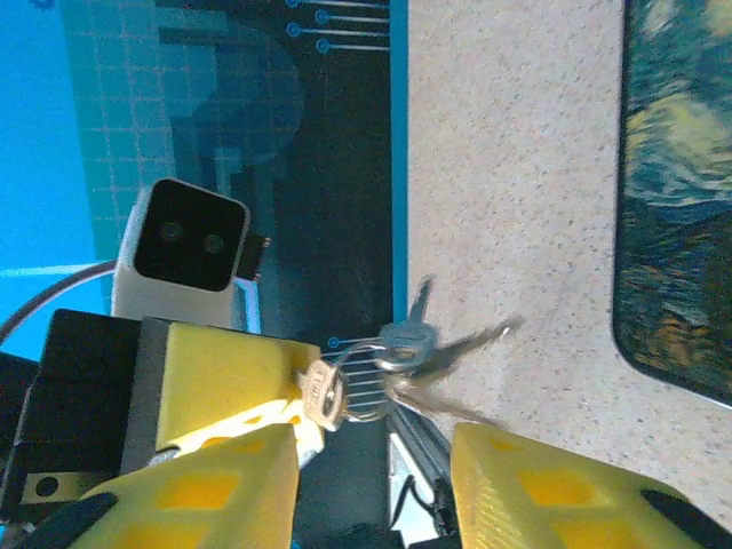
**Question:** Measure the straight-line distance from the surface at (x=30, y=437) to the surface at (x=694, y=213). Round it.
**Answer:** My estimate is 21 cm.

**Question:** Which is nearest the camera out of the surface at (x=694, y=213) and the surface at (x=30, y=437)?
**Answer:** Going with the surface at (x=694, y=213).

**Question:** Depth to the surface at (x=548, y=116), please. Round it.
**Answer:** About 30 cm.

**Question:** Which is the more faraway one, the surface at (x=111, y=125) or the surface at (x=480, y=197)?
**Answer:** The surface at (x=111, y=125) sits farther back.

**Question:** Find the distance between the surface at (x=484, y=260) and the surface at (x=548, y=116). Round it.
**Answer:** Around 14 cm, point to point.

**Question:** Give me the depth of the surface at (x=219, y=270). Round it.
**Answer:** The depth is 19 cm.

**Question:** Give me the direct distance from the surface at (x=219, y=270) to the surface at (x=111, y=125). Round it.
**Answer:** I'd say 50 cm.

